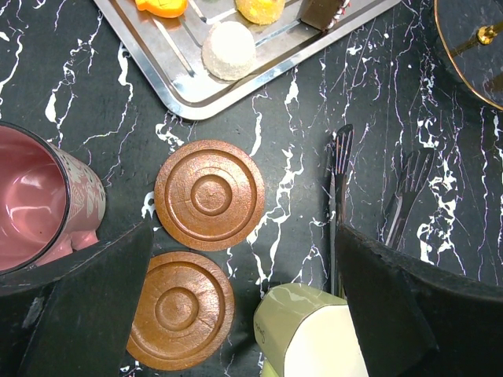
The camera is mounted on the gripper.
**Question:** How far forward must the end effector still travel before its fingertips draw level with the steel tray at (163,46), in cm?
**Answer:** approximately 23.0 cm

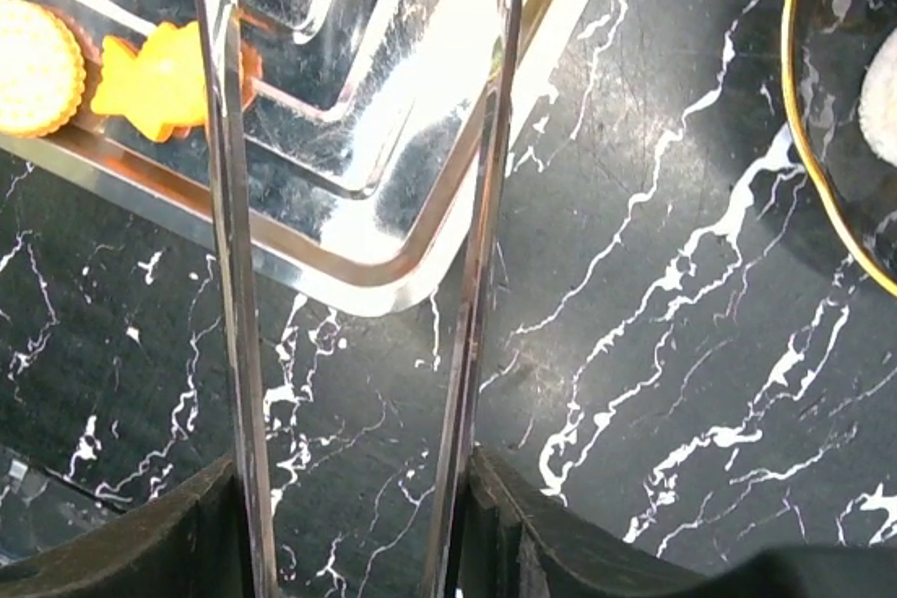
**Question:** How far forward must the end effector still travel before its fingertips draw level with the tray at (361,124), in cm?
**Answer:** approximately 15.6 cm

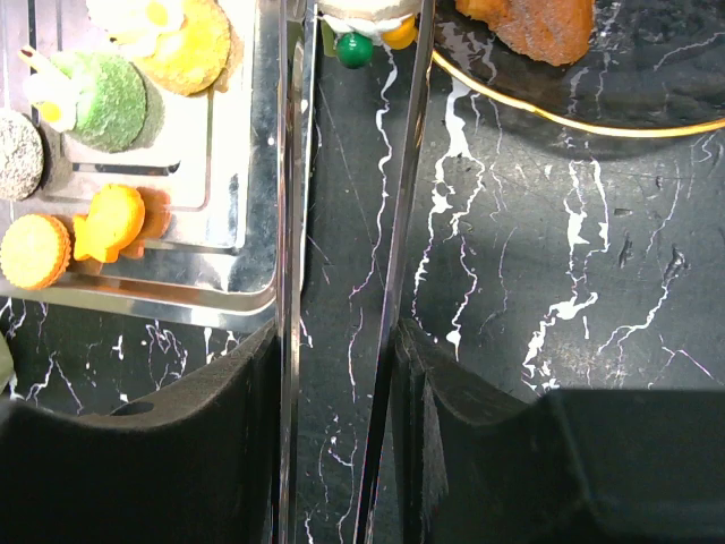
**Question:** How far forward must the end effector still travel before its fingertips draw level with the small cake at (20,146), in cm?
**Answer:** approximately 15.5 cm

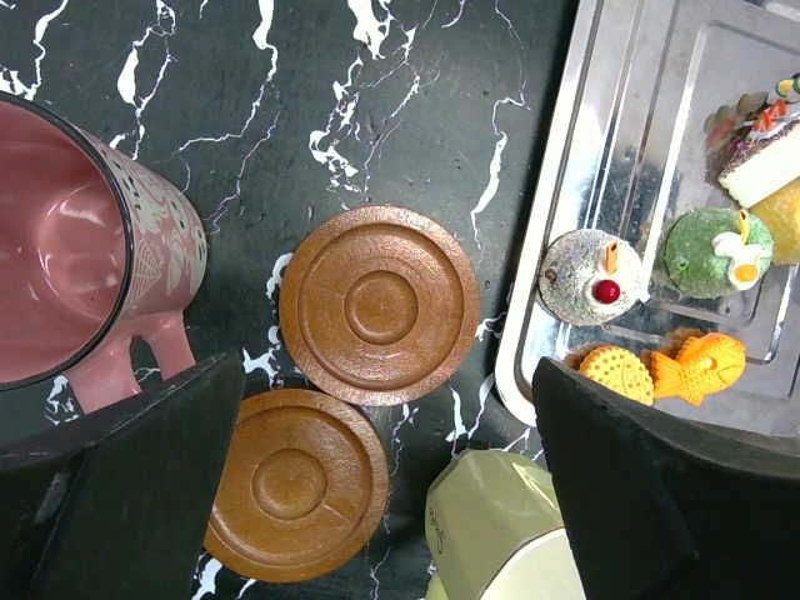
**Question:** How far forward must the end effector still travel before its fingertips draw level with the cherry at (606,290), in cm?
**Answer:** approximately 8.8 cm

